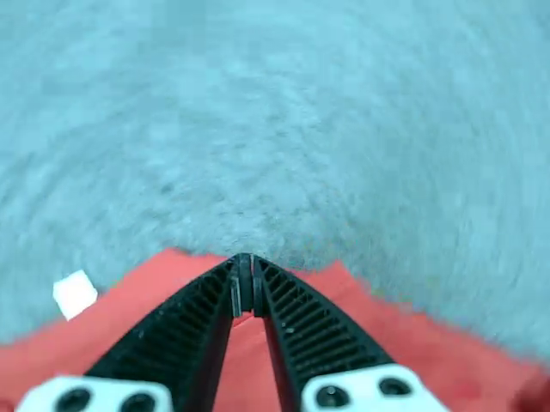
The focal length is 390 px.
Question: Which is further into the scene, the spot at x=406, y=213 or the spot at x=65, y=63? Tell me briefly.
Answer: I think the spot at x=406, y=213.

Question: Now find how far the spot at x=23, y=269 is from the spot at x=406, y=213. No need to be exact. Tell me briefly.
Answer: Roughly 196 millimetres.

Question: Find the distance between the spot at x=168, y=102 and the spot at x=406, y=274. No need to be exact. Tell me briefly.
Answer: 159 millimetres or so.

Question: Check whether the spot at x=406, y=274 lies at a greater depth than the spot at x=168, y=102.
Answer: Yes.

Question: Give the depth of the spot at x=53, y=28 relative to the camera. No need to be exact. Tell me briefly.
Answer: Close to 170 millimetres.

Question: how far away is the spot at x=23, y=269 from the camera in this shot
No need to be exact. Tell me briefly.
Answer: The depth is 181 millimetres.

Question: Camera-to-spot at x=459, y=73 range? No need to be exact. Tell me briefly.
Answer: Approximately 209 millimetres.

